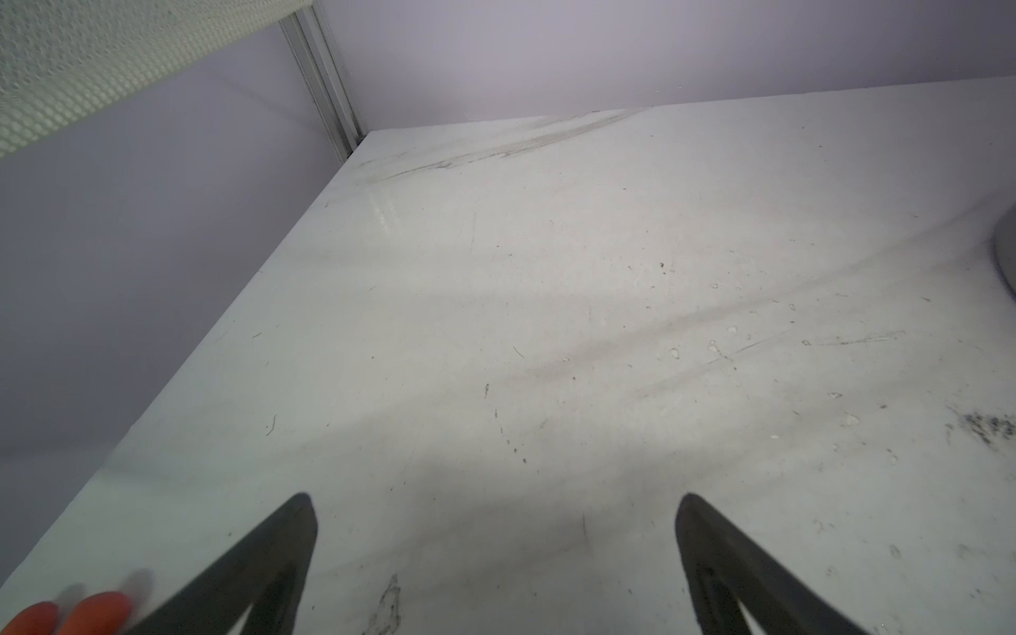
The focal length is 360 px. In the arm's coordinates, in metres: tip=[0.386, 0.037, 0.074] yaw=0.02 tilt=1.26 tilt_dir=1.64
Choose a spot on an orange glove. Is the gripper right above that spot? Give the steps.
Orange glove: at (100, 614)
Where the gripper would land: (519, 571)
Gap right in the picture ≈ -0.157 m
Gap up in the picture ≈ -0.008 m
Picture right, in the arm's axes = (cos(yaw), sin(yaw)) = (cos(0.02), sin(0.02)) = (1.000, 0.020)
Picture up, in the arm's axes = (-sin(yaw), cos(yaw)) = (-0.020, 1.000)
Move = gap right × picture right + gap up × picture up = -0.157 × (1.000, 0.020) + (-0.008) × (-0.020, 1.000) = (-0.157, -0.011) m
Target = tip + move = (0.386, 0.037) + (-0.157, -0.011) = (0.229, 0.026) m
Length of the move = √((-0.157)² + (-0.011)²) = 0.157 m
Lined up (within 0.02 m)? 0.157 ≥ 0.02, so no
